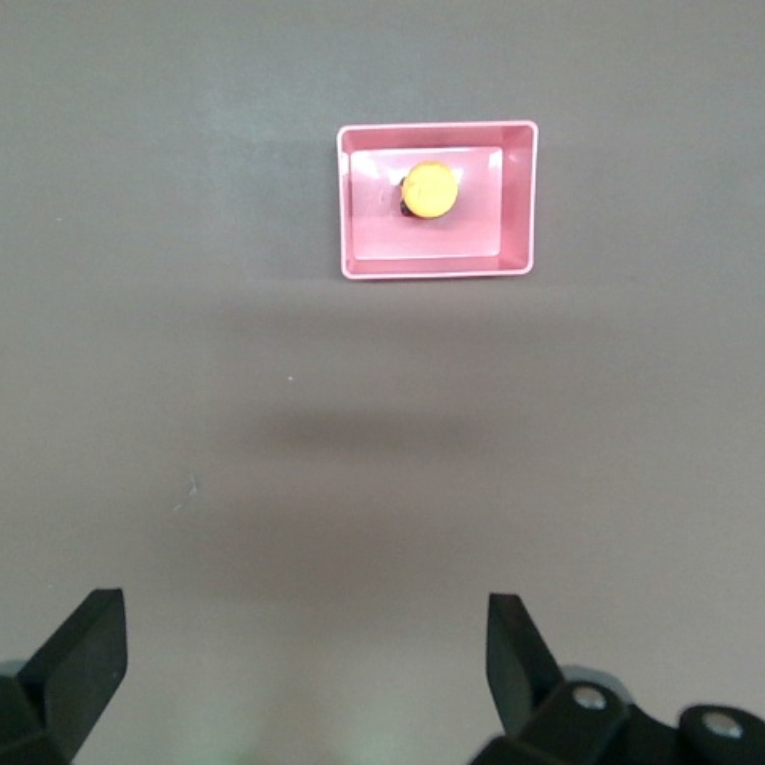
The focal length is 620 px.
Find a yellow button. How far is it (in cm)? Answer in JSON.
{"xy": [429, 190], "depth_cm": 43.8}
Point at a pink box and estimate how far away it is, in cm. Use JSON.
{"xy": [437, 131], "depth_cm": 46.3}
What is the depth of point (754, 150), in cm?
51.1
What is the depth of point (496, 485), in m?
0.587
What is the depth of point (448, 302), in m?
0.543
